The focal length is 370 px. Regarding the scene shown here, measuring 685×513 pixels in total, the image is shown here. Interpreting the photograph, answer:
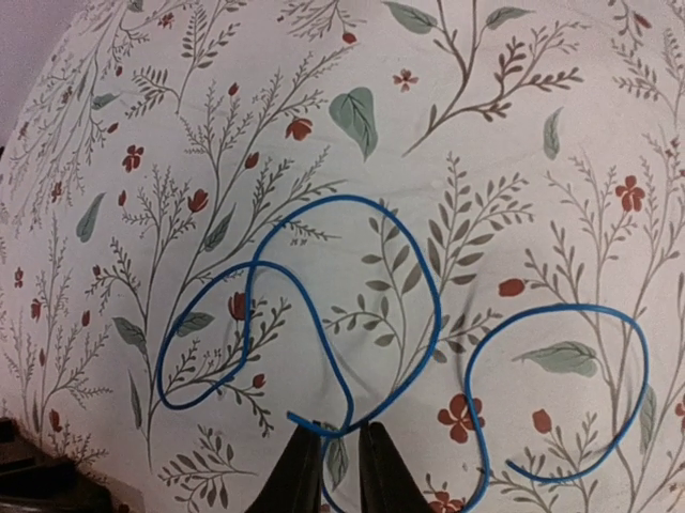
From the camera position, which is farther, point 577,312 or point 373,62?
point 373,62

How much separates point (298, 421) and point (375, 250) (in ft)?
0.232

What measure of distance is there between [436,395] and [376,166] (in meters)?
0.087

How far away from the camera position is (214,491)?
131 millimetres

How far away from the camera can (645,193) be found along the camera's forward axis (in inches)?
4.14

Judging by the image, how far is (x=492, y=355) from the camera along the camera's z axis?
0.113 m

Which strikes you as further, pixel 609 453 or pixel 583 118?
pixel 583 118

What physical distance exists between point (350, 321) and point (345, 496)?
0.069 meters

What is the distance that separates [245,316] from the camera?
0.140 metres

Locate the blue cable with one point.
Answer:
(352,198)

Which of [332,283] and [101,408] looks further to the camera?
[101,408]

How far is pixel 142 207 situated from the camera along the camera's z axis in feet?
0.544

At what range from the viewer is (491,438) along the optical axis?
0.354 ft

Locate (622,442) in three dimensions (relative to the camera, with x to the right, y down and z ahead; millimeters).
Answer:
(104, 70, 93)

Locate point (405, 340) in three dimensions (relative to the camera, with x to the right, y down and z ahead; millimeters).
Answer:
(23, 31, 123)

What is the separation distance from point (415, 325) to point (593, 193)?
83 millimetres

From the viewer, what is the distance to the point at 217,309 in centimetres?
14.4

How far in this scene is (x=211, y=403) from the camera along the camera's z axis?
0.452 feet
